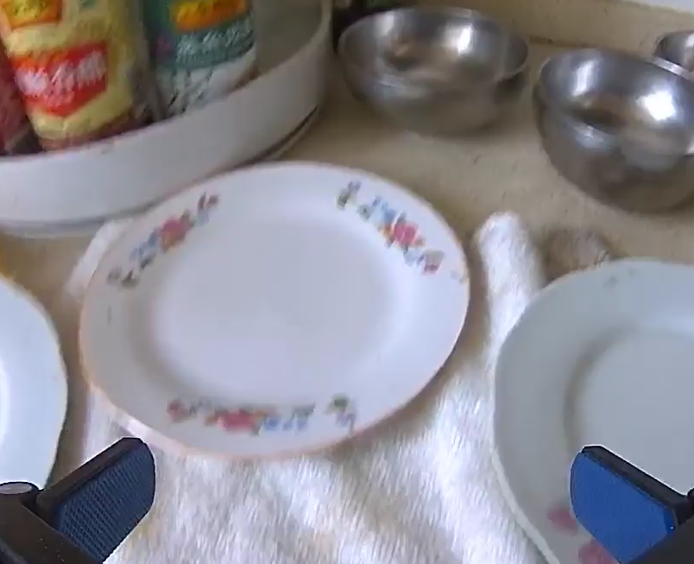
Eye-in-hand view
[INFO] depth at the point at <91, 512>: 104 mm
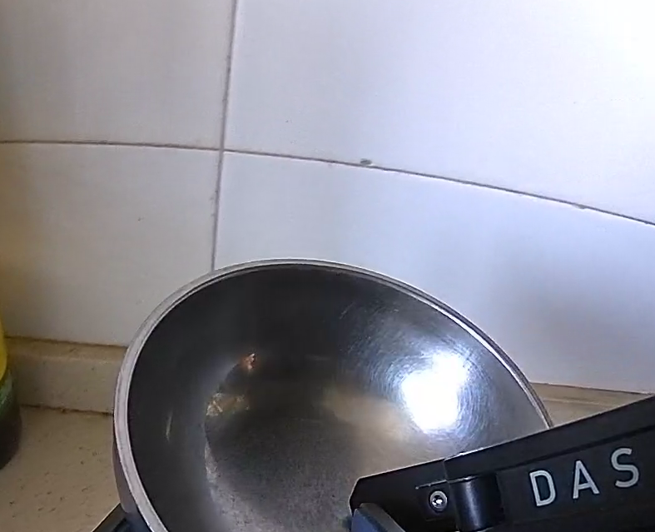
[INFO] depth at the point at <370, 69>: 276 mm
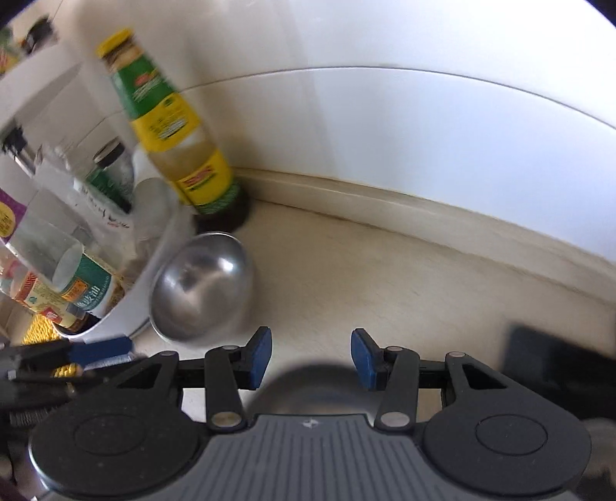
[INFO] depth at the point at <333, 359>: 229 mm
